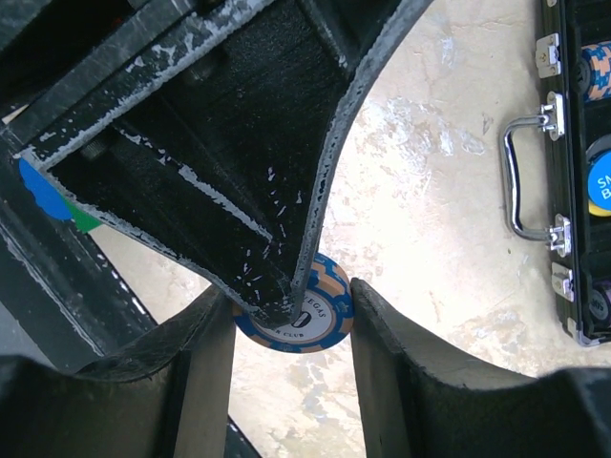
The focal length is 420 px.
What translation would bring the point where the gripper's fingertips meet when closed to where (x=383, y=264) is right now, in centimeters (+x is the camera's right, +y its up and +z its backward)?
(7.5, -0.4, -22.9)

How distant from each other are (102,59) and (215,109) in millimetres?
23

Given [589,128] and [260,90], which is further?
[589,128]

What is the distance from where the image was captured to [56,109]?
0.072 meters

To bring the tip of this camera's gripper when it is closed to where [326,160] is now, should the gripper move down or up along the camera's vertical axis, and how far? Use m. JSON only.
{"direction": "up", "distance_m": 0.043}

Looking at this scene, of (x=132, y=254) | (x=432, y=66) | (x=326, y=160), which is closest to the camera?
(x=326, y=160)

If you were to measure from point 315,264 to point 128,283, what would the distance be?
0.311 meters

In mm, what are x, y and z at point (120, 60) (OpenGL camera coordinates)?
(-30, 27, -67)

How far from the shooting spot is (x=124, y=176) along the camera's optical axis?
0.090 meters

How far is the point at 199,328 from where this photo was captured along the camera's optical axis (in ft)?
0.308

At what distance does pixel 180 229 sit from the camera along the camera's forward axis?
0.101 metres

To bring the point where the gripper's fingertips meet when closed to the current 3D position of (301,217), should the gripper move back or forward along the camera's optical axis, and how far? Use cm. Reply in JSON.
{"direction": "back", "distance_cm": 4.8}

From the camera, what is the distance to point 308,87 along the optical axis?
0.257 ft

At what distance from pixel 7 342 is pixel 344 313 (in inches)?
16.14

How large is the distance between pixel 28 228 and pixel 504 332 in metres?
0.449

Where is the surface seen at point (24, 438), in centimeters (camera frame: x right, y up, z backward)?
(-2.1, -1.5, -3.0)

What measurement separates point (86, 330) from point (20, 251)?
0.094 m

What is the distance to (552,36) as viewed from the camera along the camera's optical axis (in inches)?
11.72

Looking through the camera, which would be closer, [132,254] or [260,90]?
[260,90]

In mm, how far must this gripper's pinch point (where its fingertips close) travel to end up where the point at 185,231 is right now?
59

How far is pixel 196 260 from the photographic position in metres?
0.105

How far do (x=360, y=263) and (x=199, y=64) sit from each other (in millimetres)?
313

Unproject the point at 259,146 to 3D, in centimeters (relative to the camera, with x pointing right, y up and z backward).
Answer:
(-1.0, 1.7, -8.8)

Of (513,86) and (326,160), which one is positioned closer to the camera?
(326,160)

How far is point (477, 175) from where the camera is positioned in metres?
0.355

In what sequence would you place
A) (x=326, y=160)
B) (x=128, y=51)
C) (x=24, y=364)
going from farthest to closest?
(x=326, y=160) > (x=128, y=51) > (x=24, y=364)

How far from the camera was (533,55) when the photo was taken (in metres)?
0.332
